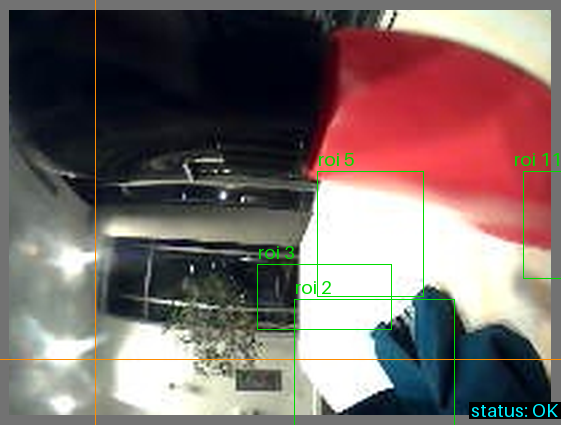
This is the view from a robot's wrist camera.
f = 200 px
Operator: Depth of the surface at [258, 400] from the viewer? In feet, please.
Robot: 7.6 feet
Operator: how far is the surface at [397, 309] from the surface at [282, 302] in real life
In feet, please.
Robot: 14.3 feet
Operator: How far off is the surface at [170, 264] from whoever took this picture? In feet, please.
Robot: 12.9 feet
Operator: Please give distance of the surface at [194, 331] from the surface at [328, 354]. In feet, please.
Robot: 6.8 feet
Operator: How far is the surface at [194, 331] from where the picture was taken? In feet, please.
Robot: 6.8 feet
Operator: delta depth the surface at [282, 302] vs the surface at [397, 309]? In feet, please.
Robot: 12.9 feet
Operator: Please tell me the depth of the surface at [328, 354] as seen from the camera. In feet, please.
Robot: 2.0 feet
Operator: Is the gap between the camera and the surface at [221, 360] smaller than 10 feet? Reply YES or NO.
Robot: YES
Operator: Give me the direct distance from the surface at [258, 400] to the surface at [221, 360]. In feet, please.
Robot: 4.3 feet
